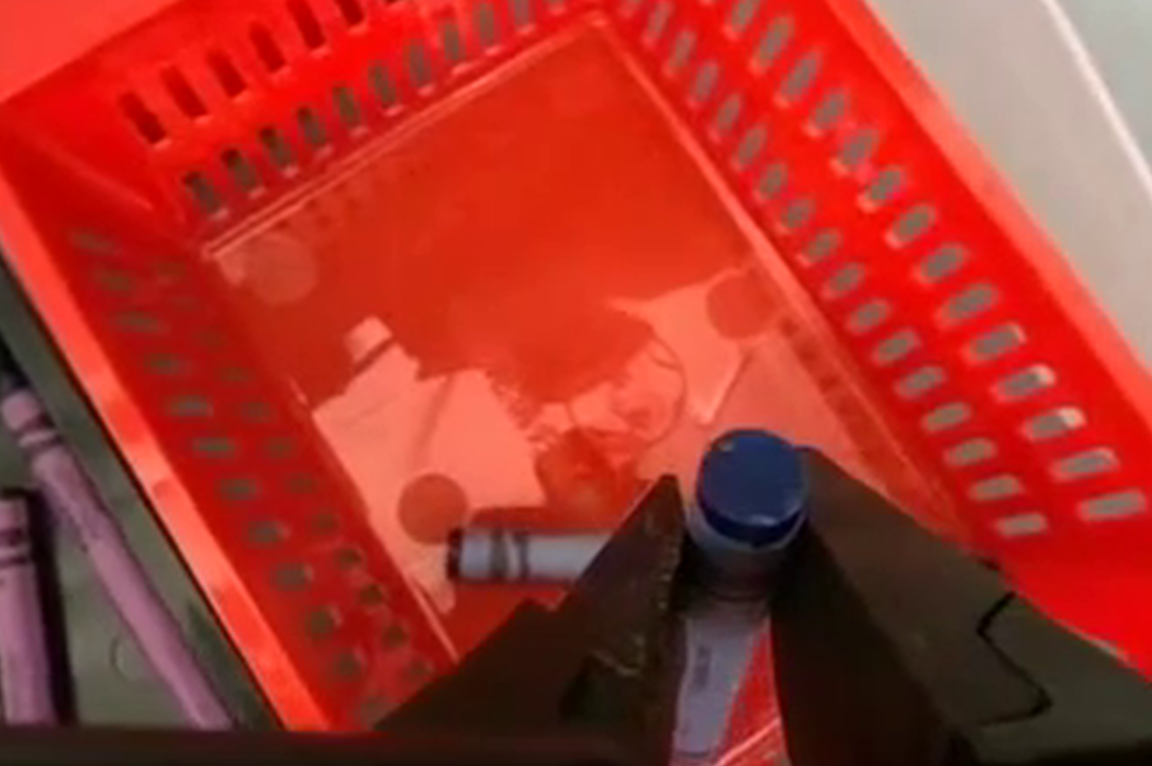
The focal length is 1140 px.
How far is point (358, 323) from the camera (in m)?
0.20
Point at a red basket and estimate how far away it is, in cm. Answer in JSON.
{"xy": [512, 197], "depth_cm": 20.4}
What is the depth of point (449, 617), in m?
0.19
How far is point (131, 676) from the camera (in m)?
0.18
